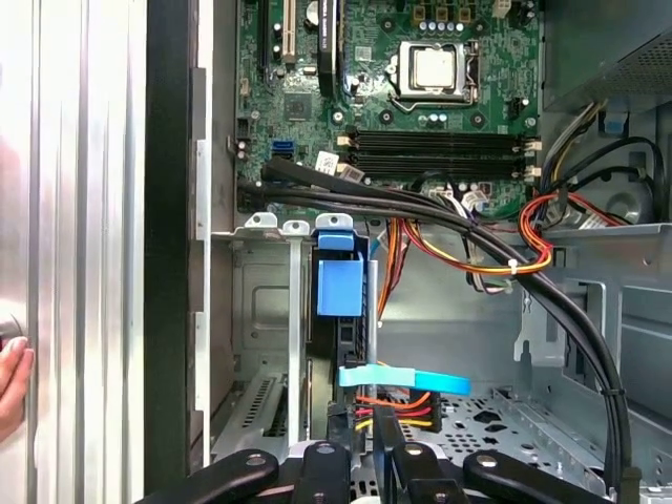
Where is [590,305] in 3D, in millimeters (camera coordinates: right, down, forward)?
(212, 40, 343)

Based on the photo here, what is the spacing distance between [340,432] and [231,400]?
20.0 centimetres

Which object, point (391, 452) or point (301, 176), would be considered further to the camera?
point (301, 176)

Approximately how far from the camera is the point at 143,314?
0.177 m

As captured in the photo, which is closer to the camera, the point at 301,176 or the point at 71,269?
the point at 301,176

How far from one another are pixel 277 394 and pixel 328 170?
0.529 feet

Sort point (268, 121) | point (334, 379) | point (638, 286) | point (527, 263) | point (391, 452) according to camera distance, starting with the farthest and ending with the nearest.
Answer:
1. point (268, 121)
2. point (527, 263)
3. point (638, 286)
4. point (334, 379)
5. point (391, 452)

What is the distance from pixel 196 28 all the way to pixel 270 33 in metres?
0.168

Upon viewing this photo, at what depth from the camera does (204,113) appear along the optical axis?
18.1 centimetres

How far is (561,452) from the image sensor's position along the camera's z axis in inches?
9.47

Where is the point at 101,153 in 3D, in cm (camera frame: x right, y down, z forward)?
(-19.9, -8.7, 34.8)

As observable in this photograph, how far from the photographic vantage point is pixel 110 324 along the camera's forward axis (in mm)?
350

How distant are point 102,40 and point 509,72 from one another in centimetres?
34.1

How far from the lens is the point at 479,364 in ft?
1.165

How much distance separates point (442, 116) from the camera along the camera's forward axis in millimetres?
332

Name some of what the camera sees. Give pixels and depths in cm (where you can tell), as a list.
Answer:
- disk (341,287): 19.4 cm
- light blue flat cable (404,379)

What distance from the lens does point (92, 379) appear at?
35.1cm

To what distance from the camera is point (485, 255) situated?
286 mm
